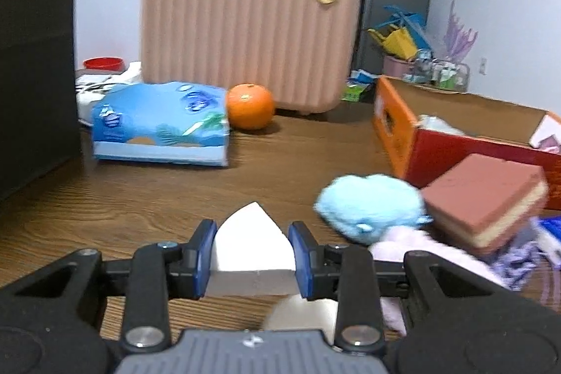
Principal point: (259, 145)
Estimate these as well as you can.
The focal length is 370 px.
### Report x, y, z in inches for the blue tissue pack, relative to the camera, with axes x right, y down, z forward.
(-3.4, -0.5, 13.3)

### Write the position of the blue plush relative to the camera as x, y, z, in inches, using the axes x right, y down, z forward.
(3.4, 2.0, 10.3)

